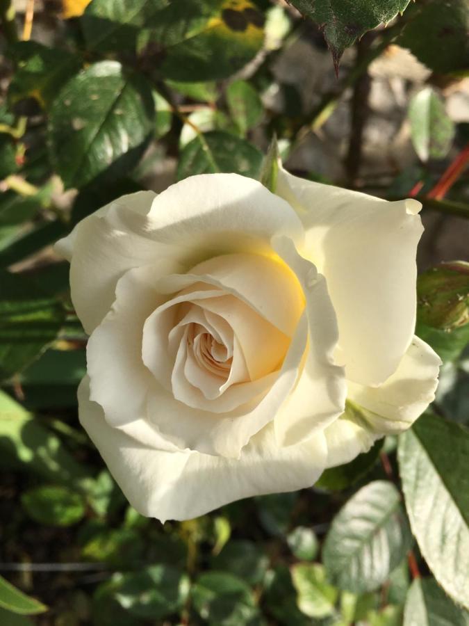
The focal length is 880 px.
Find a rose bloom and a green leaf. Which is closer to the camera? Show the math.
Rose bloom: at (246, 336), depth ≈ 20.6 cm
Green leaf: at (100, 124), depth ≈ 25.8 cm
Compare the depths: 20.6 < 25.8
Answer: rose bloom
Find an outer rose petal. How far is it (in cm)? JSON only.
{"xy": [199, 471], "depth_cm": 21.4}
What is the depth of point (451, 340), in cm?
25.9
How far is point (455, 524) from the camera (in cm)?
25.2
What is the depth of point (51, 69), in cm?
26.2
